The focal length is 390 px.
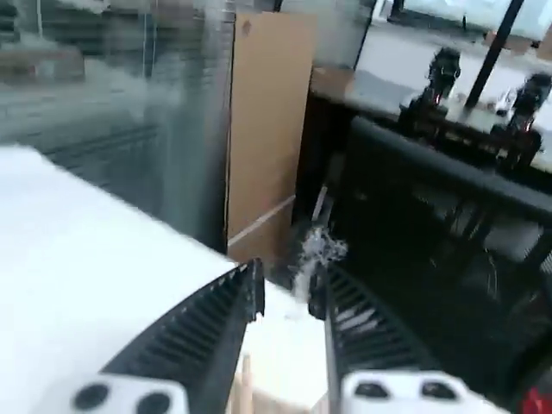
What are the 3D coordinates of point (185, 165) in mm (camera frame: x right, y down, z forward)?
(-280, -119, 1093)

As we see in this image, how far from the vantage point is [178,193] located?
1.111m

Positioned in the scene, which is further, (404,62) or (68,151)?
(404,62)

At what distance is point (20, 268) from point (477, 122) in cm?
117.7

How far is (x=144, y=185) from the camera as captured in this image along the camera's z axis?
985 millimetres

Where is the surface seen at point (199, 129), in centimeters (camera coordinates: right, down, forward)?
(-23.8, -21.8, 109.1)

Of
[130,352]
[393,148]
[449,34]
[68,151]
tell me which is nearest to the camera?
[130,352]

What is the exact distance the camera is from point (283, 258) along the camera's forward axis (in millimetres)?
1753

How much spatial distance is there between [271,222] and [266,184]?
20.5cm

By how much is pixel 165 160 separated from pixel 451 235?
747 mm

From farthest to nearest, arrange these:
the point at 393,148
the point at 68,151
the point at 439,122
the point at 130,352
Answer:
1. the point at 439,122
2. the point at 68,151
3. the point at 393,148
4. the point at 130,352

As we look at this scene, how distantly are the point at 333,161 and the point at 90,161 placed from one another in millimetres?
1290

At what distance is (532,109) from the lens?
1006 millimetres

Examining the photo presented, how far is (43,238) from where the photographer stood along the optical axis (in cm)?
46.5

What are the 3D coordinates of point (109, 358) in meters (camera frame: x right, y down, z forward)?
(-0.160, 0.138, 0.357)

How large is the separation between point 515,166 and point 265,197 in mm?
782

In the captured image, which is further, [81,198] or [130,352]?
[81,198]

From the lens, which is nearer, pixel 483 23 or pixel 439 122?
pixel 439 122

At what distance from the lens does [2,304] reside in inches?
14.84

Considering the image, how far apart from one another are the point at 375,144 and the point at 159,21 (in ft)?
2.008

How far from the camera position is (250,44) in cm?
102.7

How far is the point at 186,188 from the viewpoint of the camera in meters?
1.129

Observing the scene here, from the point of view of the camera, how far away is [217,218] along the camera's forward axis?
1329mm
